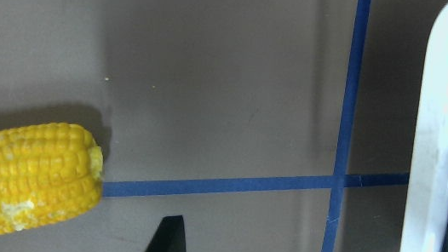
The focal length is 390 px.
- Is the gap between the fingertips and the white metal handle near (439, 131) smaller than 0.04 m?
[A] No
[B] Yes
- A
